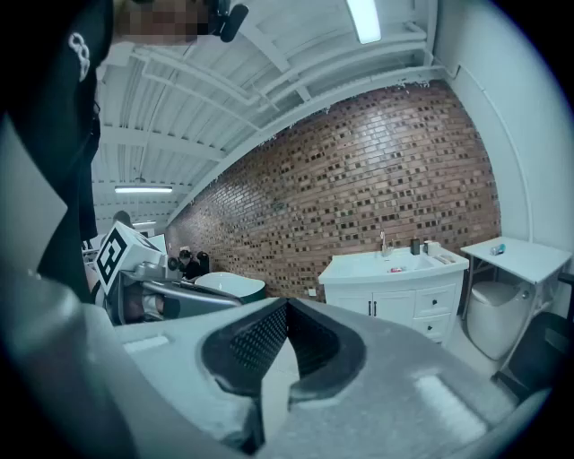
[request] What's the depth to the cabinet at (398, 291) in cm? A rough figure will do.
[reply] 68
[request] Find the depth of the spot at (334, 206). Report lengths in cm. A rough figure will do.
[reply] 131
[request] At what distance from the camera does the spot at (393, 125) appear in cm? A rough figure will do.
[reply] 91
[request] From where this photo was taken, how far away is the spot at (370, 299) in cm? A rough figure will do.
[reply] 78
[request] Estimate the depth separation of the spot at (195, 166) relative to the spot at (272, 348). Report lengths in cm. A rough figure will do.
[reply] 229
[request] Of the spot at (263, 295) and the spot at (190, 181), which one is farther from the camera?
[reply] spot at (190, 181)
